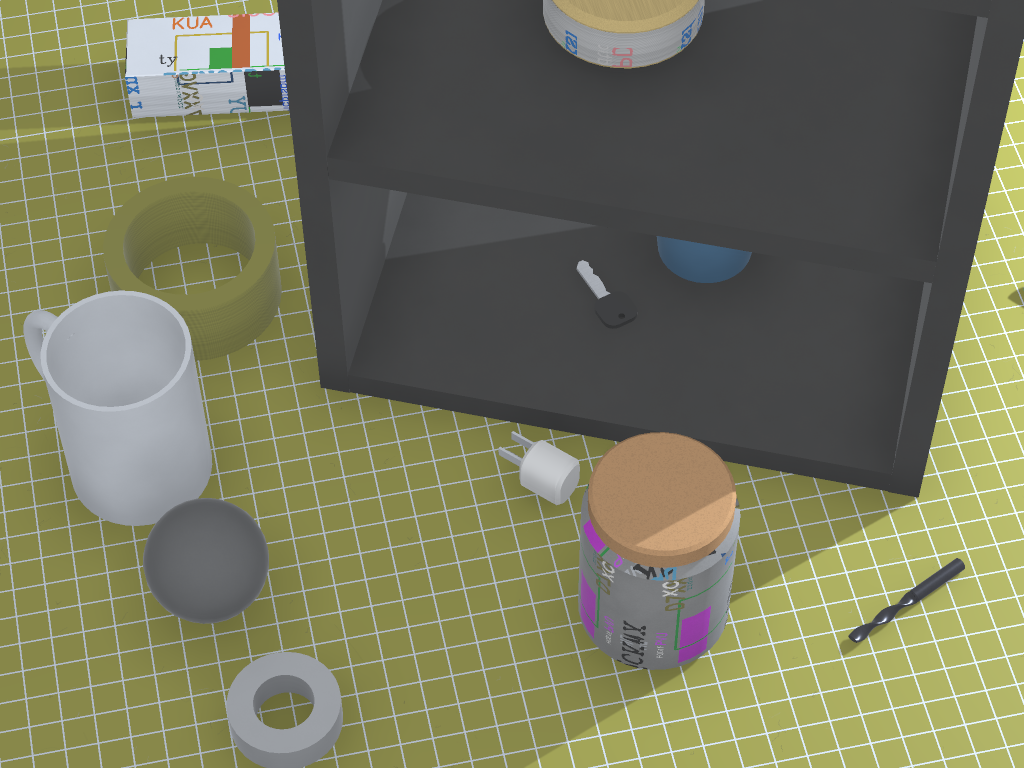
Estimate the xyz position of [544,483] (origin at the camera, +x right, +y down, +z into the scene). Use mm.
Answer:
(18, 55, 1398)

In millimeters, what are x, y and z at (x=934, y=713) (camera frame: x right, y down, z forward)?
(222, 173, 1338)

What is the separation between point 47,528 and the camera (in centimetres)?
140.8

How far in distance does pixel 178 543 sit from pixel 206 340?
0.563ft

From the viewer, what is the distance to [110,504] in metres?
1.394

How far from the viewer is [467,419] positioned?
4.755ft

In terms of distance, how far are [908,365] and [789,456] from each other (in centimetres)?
9.4

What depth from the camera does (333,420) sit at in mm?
1449

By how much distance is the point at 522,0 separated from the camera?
1357 millimetres

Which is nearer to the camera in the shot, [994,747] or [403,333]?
[994,747]

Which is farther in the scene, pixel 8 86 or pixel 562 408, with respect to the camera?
pixel 8 86

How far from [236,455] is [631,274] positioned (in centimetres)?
25.4

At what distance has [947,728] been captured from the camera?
133.3 centimetres

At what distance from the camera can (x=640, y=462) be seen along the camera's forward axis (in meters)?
1.291

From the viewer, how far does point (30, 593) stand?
138.3cm

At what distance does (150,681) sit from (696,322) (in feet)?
1.226

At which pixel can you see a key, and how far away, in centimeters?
[607,300], 147.3 centimeters

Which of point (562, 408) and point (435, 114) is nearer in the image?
point (435, 114)
